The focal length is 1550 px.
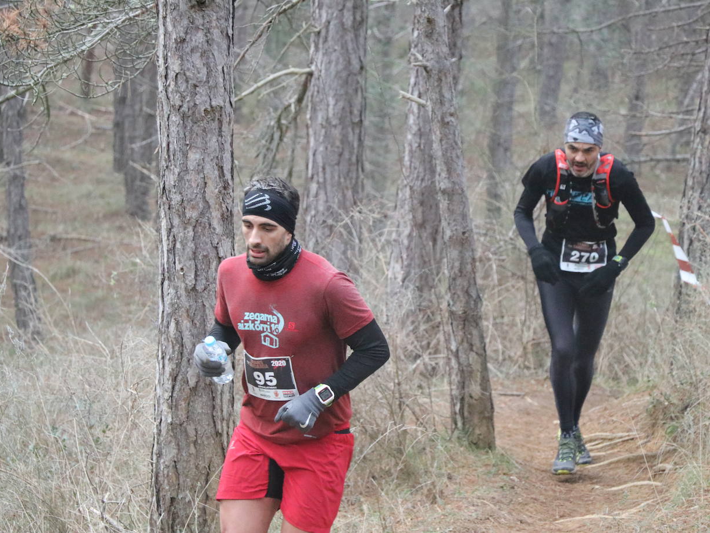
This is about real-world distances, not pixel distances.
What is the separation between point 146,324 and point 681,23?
8.19 meters

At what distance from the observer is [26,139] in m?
40.5

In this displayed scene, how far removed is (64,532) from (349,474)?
239 centimetres

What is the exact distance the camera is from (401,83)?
130 ft

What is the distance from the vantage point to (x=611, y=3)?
42493 mm

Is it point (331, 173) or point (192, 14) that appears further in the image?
point (331, 173)

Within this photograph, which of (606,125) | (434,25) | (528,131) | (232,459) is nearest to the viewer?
(232,459)

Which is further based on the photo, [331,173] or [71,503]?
[331,173]

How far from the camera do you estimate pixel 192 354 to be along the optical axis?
714 cm

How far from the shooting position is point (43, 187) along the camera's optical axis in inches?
1857

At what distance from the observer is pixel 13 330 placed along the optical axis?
13714 millimetres

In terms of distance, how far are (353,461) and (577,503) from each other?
149 cm

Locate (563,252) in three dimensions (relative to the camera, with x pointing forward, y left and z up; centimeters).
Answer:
(1028, -139, 9)

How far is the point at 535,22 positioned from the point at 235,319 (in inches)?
353

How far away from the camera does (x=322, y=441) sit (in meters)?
6.26

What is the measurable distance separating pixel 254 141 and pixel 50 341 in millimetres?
3548

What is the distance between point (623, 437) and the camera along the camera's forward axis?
485 inches

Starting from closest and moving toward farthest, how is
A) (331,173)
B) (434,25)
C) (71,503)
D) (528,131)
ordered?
(71,503), (434,25), (331,173), (528,131)

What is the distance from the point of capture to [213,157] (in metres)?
7.04

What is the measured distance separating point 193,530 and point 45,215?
35.8 m

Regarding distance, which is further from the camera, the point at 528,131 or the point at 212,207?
the point at 528,131

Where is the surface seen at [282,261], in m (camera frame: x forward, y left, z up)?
(6.07, 0.29, 0.02)

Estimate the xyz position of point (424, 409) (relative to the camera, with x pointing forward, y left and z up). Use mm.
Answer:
(10914, -488, -1006)
